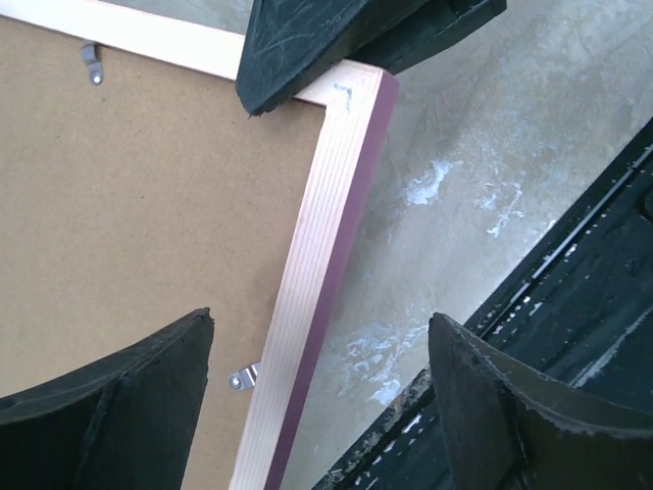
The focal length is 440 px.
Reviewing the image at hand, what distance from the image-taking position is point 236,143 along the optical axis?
0.538 ft

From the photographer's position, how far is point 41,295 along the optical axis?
8.12 inches

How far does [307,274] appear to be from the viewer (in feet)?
0.484

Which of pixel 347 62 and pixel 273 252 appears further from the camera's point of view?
pixel 273 252

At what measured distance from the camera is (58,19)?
0.184 metres

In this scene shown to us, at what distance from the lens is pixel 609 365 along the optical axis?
27.3 centimetres

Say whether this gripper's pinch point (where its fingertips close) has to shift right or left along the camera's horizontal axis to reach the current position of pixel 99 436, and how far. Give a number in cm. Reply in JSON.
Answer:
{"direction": "left", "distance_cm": 3.8}

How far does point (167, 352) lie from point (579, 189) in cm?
26.9

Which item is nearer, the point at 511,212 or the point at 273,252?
the point at 273,252

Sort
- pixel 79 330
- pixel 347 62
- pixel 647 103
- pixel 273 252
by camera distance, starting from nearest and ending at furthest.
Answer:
1. pixel 347 62
2. pixel 273 252
3. pixel 79 330
4. pixel 647 103

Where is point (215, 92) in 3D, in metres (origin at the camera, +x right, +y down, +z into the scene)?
(-0.041, -0.057, 0.166)

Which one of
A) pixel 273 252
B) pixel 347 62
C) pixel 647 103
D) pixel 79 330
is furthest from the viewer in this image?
pixel 647 103

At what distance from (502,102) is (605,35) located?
75 millimetres

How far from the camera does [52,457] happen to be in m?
0.065

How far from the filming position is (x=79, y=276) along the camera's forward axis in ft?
0.648

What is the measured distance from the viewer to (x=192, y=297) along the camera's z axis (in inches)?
6.94

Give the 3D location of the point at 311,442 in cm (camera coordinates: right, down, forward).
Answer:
(-1.0, 14.0, 30.9)

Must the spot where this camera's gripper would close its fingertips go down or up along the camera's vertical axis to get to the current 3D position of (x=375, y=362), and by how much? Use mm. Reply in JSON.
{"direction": "down", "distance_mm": 55}

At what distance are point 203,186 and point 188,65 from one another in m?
0.044

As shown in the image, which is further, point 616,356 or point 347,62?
point 616,356

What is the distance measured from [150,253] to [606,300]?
0.893ft

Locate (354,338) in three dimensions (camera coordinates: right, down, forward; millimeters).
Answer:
(20, 64, 302)

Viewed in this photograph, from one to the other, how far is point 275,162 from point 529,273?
203 millimetres

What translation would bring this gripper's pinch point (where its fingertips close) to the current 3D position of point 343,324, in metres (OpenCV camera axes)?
(0.014, 0.029, 0.154)

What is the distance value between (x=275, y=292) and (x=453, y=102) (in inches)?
7.71

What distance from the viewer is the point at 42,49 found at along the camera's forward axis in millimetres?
199

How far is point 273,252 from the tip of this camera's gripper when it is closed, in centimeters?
3.1
